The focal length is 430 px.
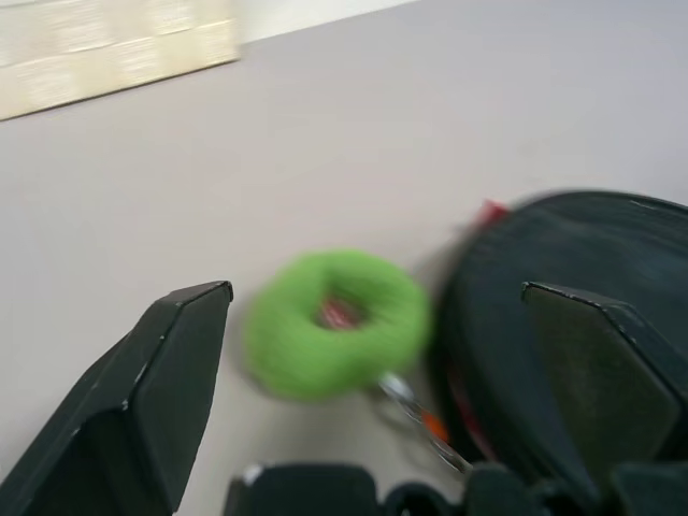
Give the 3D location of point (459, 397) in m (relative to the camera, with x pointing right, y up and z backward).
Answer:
(0.042, -0.049, -0.151)

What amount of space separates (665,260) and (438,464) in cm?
14.1

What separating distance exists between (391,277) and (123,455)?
12.4 cm

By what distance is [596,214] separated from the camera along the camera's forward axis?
205mm

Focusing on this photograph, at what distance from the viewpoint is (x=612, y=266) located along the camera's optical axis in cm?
18.8

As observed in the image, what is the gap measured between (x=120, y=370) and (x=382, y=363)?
0.104m

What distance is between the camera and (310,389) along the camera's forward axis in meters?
0.149

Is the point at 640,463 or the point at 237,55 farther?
the point at 237,55

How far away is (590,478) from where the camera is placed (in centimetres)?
7.5

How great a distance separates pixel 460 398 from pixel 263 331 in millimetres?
75

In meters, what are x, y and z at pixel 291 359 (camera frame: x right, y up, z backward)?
(-0.018, -0.035, -0.149)

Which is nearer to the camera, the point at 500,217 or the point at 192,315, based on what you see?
the point at 192,315

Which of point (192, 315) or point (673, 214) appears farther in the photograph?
point (673, 214)

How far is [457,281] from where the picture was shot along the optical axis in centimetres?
17.6

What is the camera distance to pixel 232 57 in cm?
36.2

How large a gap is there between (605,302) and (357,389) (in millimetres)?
103

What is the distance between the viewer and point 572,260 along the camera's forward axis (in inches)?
7.38

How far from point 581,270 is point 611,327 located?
4.92 inches

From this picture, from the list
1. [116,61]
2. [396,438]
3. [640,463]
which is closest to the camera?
[640,463]

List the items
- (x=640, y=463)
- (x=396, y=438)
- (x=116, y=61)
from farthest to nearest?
(x=116, y=61), (x=396, y=438), (x=640, y=463)

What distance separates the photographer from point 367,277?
6.74 inches

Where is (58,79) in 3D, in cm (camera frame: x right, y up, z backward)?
(-20.2, 13.0, -29.7)

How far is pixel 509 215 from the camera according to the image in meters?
0.202
